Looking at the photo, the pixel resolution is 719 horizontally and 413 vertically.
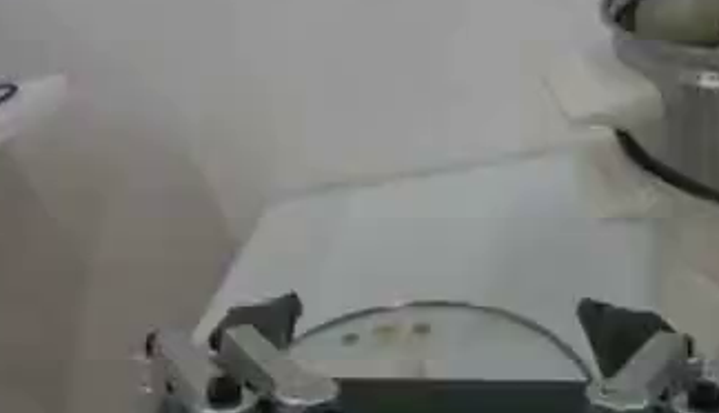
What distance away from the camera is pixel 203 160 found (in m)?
0.87

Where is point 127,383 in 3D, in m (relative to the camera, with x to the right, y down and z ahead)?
(-0.320, 0.242, 1.071)

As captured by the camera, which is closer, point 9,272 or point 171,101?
point 171,101

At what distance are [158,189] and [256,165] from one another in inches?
5.31

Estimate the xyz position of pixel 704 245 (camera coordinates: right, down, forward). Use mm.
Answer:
(175, 20, 362)

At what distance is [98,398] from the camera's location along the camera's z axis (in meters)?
1.10

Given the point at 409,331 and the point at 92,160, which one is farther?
the point at 92,160

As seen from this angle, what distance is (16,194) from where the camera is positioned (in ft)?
3.14

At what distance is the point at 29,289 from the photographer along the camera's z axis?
1028 mm

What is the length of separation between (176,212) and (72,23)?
25.1 centimetres

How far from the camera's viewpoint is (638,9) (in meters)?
0.43

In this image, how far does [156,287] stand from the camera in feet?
3.21

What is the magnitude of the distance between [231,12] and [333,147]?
18.4cm

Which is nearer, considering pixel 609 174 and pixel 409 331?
pixel 609 174

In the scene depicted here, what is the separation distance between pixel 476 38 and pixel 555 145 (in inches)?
5.59

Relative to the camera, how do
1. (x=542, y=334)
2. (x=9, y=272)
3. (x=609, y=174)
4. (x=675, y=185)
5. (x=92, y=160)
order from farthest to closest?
(x=9, y=272) > (x=92, y=160) > (x=542, y=334) > (x=609, y=174) > (x=675, y=185)

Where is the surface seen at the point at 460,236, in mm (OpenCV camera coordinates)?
(93, 26, 667)

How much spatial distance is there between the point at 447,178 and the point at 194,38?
0.32 meters

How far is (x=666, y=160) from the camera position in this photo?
1.162 ft

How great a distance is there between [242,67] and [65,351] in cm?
52.1

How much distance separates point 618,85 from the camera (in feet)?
1.16

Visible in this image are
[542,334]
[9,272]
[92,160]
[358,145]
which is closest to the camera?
[542,334]

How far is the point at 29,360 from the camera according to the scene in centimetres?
109.0
